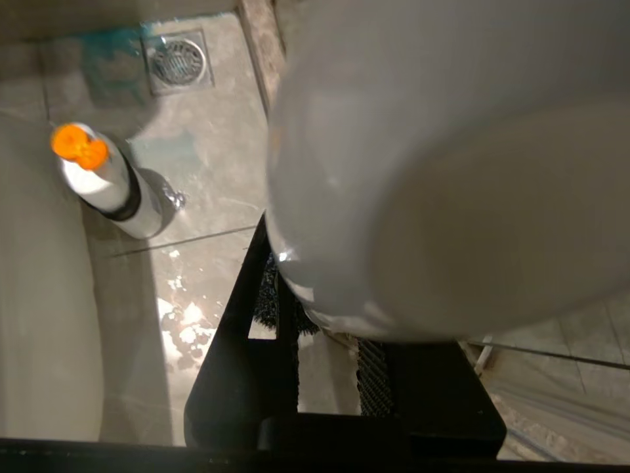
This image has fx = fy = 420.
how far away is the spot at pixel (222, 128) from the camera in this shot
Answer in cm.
About 66.2 centimeters from the camera.

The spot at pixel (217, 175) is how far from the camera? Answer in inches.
25.4 inches from the camera.

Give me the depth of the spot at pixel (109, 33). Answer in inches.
Roughly 25.7 inches.

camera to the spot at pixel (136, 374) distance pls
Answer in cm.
Close to 57.6 centimeters.

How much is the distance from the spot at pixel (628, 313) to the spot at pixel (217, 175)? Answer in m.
Roughly 0.687 meters.

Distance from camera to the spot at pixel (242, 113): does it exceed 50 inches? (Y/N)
N

